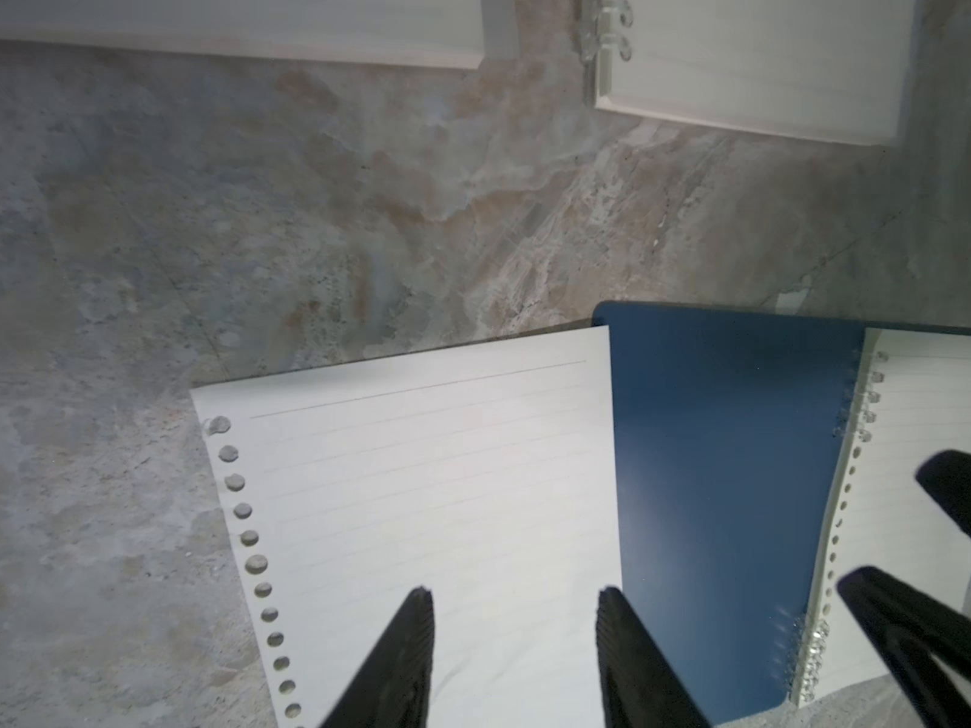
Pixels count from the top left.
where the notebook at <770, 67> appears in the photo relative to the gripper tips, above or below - above
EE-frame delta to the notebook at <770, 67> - right 102 mm; up 116 mm; forward 132 mm
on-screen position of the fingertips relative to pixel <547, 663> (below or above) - above
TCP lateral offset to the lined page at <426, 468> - left 34 mm
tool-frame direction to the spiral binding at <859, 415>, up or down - down
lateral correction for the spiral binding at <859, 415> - right 186 mm
